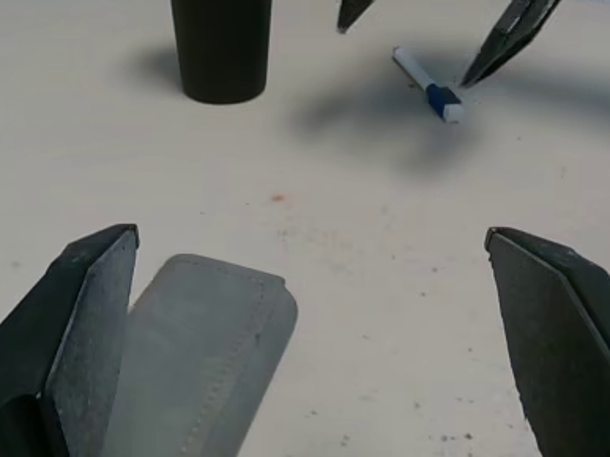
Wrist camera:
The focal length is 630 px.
[request] What's the camera's distance to pixel (163, 256)?
[reply] 28.2 cm.
[request] closer one? the pen located at (427, 84) / the case located at (183, 347)
[reply] The case.
[request] Distance to pixel (579, 136) exceeds distance to pixel (410, 262) by how much?
[reply] 9.7 cm.
[request] How far do you reckon pixel (410, 262) is from the pen located at (427, 84)?
[reply] 18.2 cm.
[request] Where along the depth axis is pixel (30, 60), counting from the camera?
[reply] 45.5 cm.
[request] How far off is pixel (323, 196) from whoever took this picture?
[reply] 32.4 cm.
[request] i need the depth for pixel (158, 390)
[reply] 19.2 cm.
